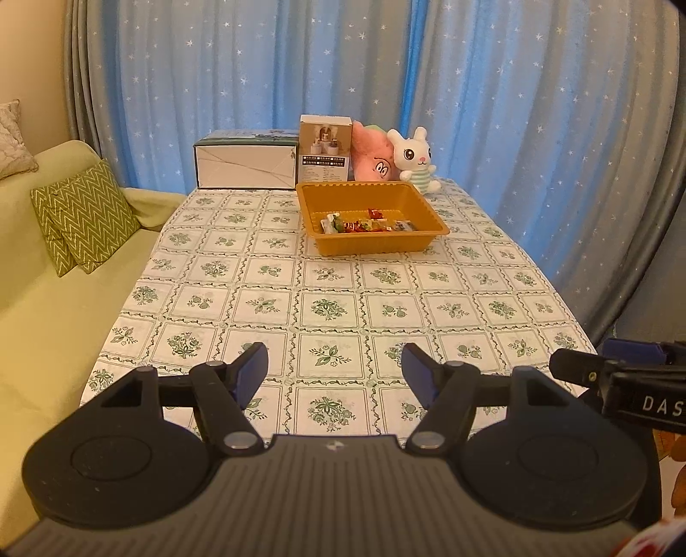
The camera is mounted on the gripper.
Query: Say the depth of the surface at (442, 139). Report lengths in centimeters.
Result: 94.5cm or so.
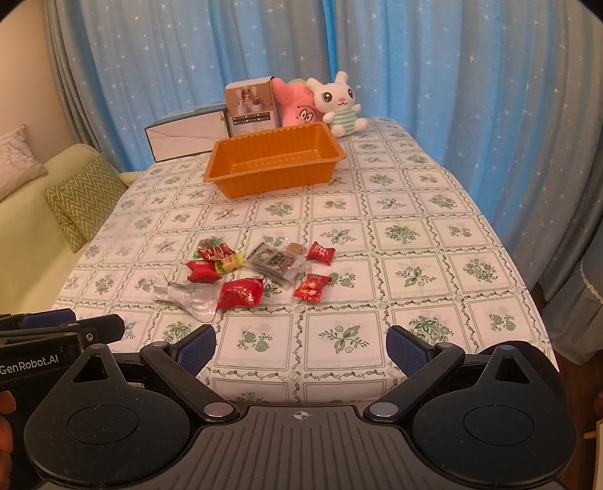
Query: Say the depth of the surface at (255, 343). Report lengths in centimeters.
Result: 31.3cm or so.
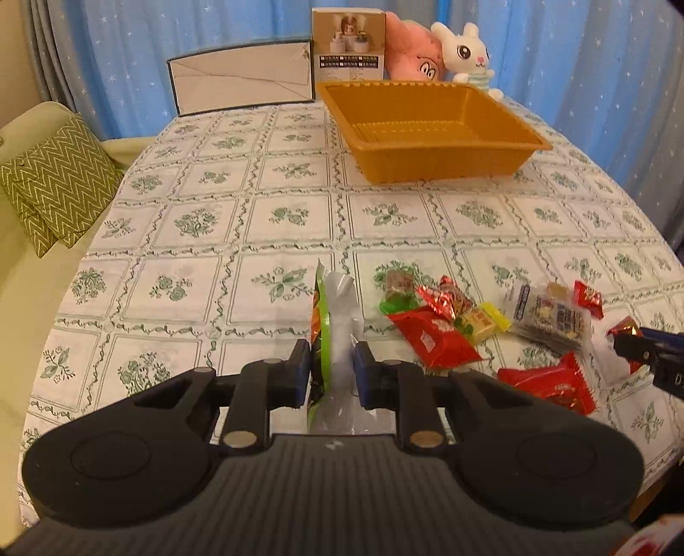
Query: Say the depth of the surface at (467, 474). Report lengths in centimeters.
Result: 4.7cm or so.
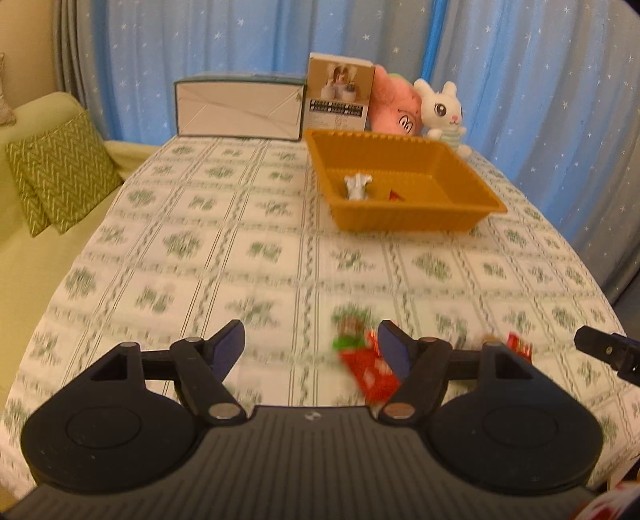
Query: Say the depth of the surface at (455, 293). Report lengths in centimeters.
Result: 31.7cm or so.
